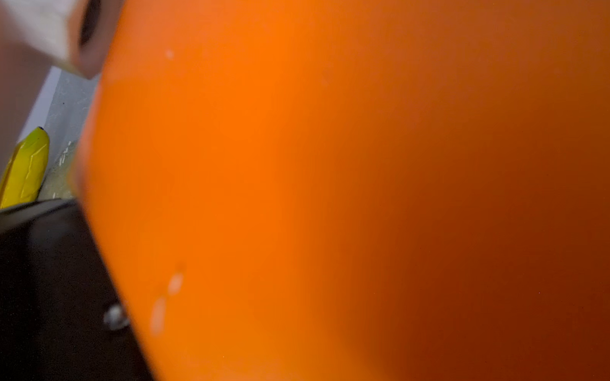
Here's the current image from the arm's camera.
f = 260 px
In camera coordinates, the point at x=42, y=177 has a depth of 345 mm.
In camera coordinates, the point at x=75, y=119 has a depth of 327 mm.
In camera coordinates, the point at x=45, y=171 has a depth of 352 mm.
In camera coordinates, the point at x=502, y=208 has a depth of 39 mm.
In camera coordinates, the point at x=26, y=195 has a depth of 339 mm.
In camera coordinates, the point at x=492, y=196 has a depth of 39 mm.
